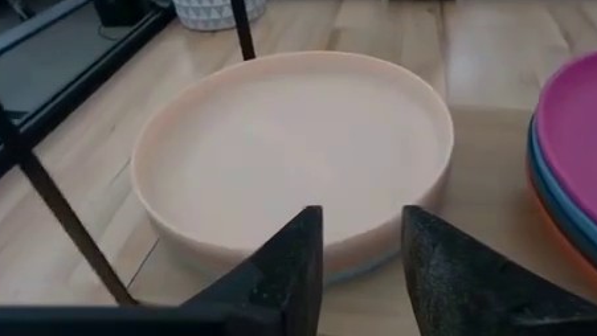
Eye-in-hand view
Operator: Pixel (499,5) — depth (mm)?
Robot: 564 millimeters.
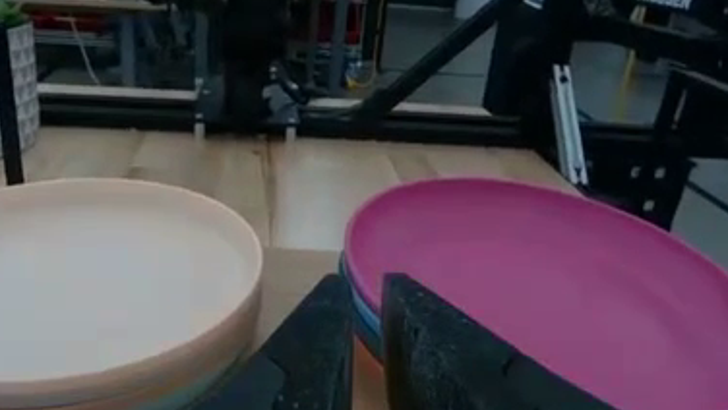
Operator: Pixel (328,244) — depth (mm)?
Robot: 517 millimeters.
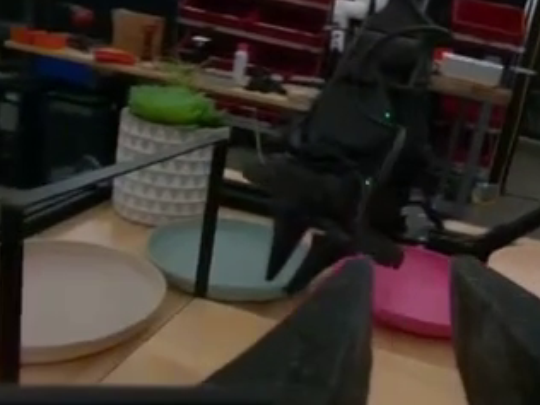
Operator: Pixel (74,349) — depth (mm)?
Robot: 431 millimeters.
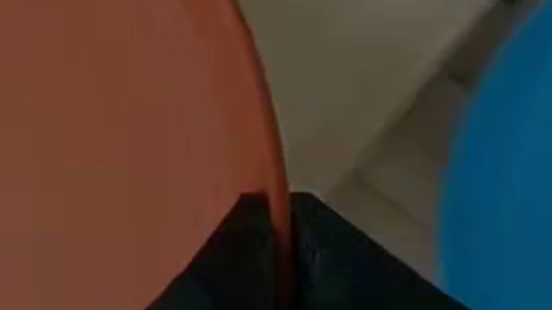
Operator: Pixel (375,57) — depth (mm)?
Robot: 188 millimeters.
